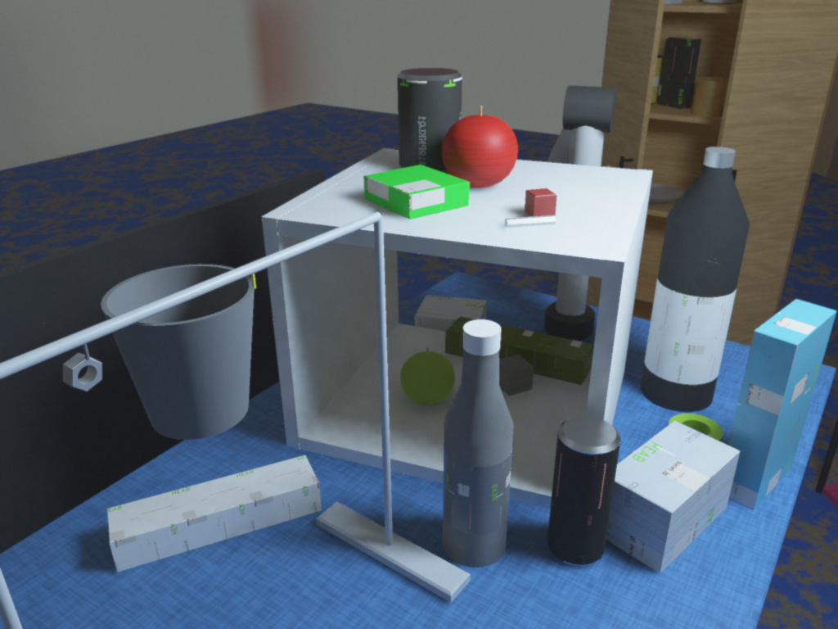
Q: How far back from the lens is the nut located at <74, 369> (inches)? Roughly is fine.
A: It's roughly 14 in from the lens.
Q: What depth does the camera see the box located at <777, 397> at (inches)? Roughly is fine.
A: It's about 26 in away.
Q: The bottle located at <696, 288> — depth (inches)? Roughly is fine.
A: Somewhere near 31 in.
